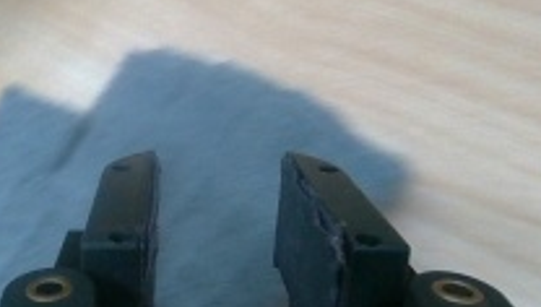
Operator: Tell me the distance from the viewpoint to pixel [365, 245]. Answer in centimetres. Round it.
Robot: The distance between the lens and pixel [365, 245] is 7 cm.
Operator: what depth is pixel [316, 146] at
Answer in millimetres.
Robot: The distance between the lens and pixel [316, 146] is 171 mm.
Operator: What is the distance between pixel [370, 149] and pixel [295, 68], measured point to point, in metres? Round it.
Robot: The Euclidean distance from pixel [370, 149] to pixel [295, 68] measures 0.04 m.
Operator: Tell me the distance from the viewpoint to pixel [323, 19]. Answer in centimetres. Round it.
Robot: From the lens, pixel [323, 19] is about 21 cm away.
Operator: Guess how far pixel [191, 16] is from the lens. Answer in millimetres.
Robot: In camera coordinates, pixel [191, 16] has a depth of 214 mm.
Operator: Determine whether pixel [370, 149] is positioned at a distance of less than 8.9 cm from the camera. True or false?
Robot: False
